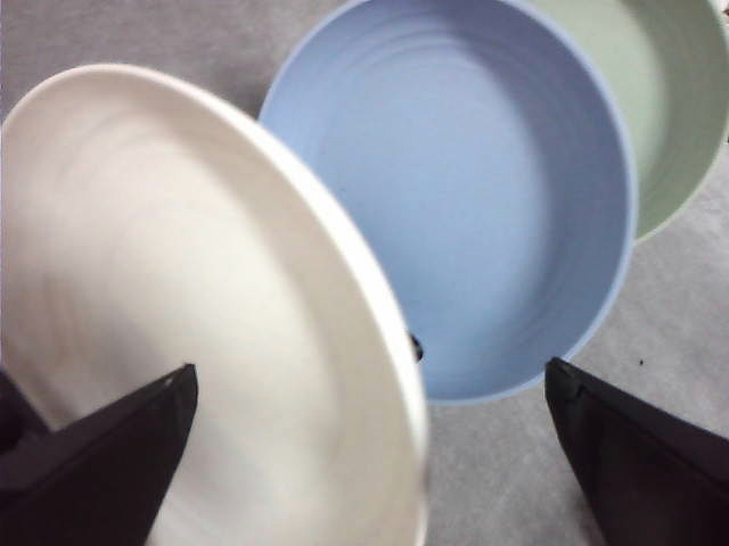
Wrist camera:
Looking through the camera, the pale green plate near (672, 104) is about 31.6 centimeters away.
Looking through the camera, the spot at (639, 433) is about 9.4 centimeters away.
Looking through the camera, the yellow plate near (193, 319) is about 18.8 centimeters away.
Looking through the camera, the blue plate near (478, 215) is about 26.0 centimeters away.
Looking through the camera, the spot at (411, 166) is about 27.2 centimeters away.
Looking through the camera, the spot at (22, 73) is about 36.0 centimeters away.
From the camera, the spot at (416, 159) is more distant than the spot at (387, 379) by 12.9 centimeters.
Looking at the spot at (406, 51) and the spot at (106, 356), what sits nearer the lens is the spot at (106, 356).
